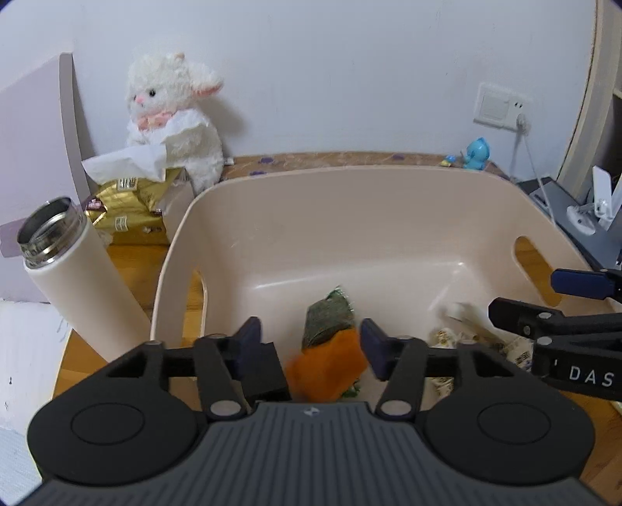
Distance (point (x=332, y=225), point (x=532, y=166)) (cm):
67.2
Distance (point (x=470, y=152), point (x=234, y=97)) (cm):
44.3
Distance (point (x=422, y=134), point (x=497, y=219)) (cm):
32.8
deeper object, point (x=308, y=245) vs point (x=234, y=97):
point (x=234, y=97)
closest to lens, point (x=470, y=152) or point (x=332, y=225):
point (x=332, y=225)
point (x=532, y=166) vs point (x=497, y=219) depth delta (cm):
32.0
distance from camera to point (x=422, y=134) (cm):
50.8
